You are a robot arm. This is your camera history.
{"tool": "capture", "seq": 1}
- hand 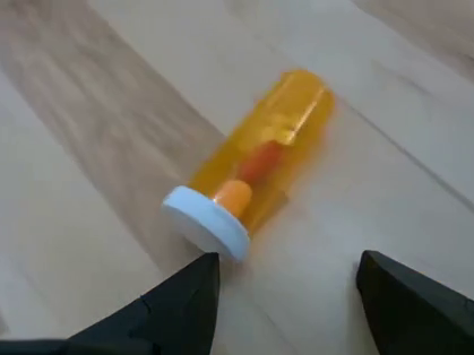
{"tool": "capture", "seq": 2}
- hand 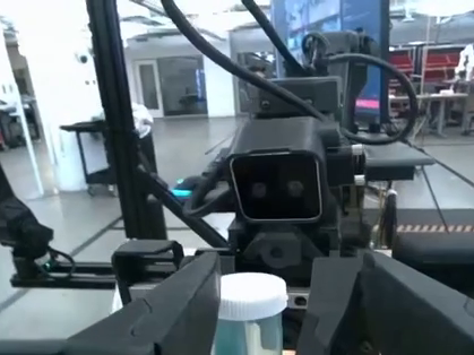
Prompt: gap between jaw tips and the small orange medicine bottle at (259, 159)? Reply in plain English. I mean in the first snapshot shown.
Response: Distance from the claw tips to the small orange medicine bottle at (259, 159) is estimated at 34 mm.

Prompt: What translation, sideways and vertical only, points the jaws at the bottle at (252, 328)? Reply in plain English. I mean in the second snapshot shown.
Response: For the TCP to aim directly at the bottle at (252, 328), the required in-plane correction is 12 mm to the left and 16 mm down.

